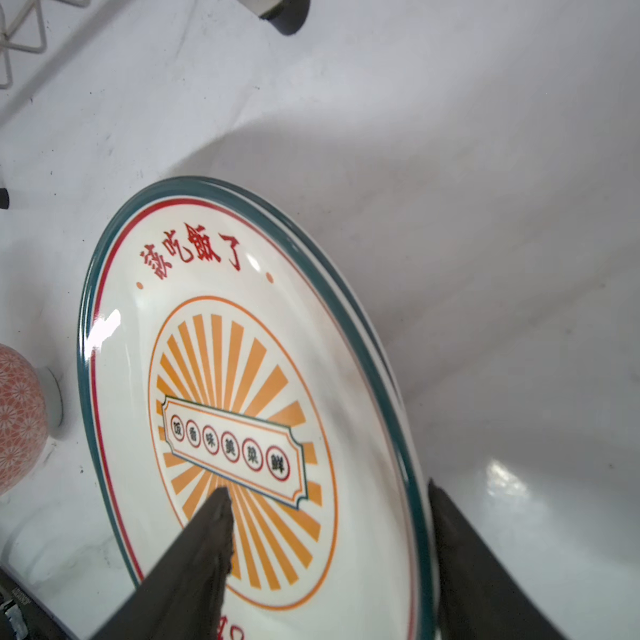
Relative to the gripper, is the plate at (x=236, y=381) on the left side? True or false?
true
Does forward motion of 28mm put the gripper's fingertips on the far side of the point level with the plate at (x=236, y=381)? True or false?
false
